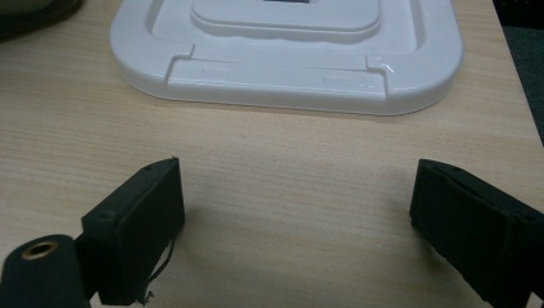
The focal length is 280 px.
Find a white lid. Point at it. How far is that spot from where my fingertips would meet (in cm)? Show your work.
Where the fingertips would meet: pixel (293, 170), depth: about 11.2 cm
White lid: pixel (344, 55), depth: about 13.3 cm
Ahead = object depth - fingertip depth = 13.3 - 11.2 = 2.1 cm
Right of the fingertips: about 2.6 cm
Down from the fingertips: about -5.3 cm
Total distance = sqrt(ahead^2 + right^2 + down^2) = sqrt(2.1^2 + 2.6^2 + (-5.3)^2) = 6.3 cm
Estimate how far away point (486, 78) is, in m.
0.136
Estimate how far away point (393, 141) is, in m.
0.119
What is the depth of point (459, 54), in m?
0.125
